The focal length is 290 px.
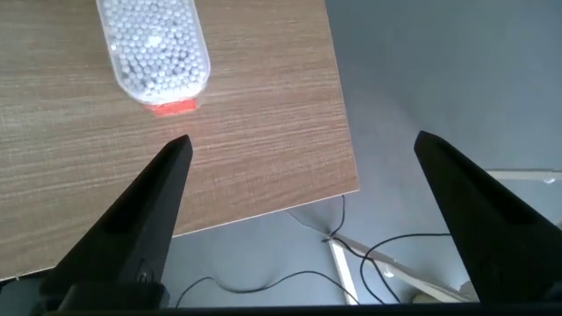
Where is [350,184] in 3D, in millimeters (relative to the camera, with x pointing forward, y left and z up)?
(321, -78, -31)

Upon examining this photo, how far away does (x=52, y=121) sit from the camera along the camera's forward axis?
0.792ft

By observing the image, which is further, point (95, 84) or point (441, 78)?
point (441, 78)

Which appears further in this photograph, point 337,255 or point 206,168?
point 337,255

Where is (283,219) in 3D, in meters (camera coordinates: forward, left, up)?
(1.100, -0.011, -0.242)

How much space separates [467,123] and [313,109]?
4.243 feet

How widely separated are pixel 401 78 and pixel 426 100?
0.497ft

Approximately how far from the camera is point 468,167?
0.307 feet

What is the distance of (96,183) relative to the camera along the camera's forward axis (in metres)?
0.250

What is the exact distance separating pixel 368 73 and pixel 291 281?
88.2cm

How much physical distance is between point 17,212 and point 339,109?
0.312 m

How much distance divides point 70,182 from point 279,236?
2.986 ft

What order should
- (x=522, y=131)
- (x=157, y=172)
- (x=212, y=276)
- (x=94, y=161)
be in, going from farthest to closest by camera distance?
1. (x=522, y=131)
2. (x=212, y=276)
3. (x=94, y=161)
4. (x=157, y=172)

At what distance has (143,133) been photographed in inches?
10.36

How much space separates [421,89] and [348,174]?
1117 mm

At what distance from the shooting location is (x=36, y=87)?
23.9 cm

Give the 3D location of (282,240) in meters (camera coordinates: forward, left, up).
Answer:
(1.092, -0.007, -0.321)

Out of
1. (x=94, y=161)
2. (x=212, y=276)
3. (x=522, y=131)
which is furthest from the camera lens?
(x=522, y=131)

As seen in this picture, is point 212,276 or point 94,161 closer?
point 94,161

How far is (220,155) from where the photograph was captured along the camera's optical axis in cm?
28.4

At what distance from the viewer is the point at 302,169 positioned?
30.7 centimetres

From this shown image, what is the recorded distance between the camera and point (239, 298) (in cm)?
103.3

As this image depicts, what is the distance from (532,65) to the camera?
4.749 ft
